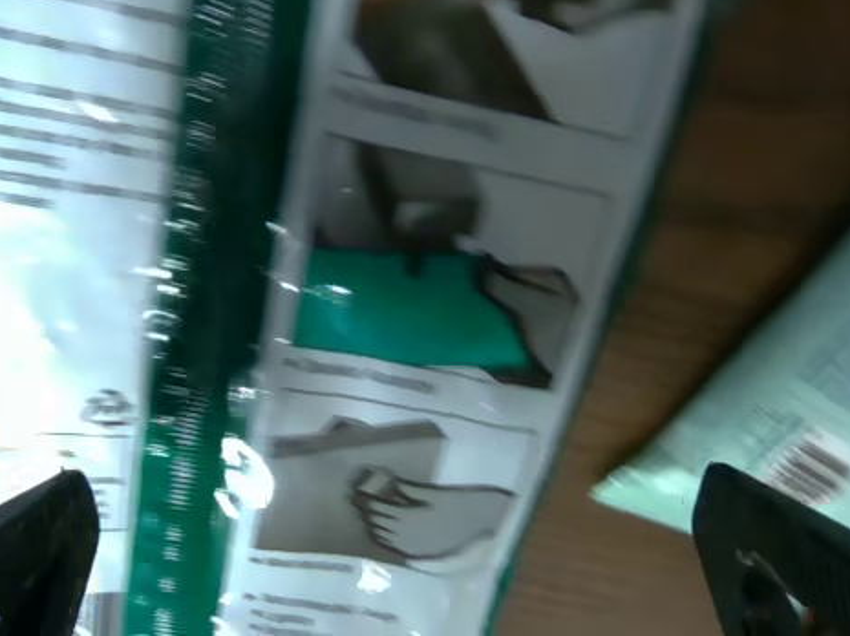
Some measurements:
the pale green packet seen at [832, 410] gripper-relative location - right by 9 cm, up by 0 cm, forward by 3 cm
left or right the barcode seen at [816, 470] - right
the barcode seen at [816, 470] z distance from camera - 12 cm
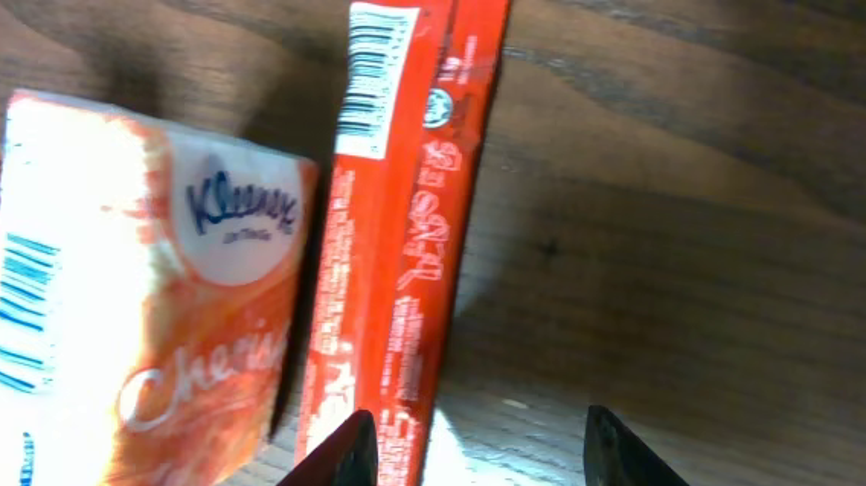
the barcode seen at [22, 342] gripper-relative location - left by 7 cm, up by 3 cm, back by 1 cm
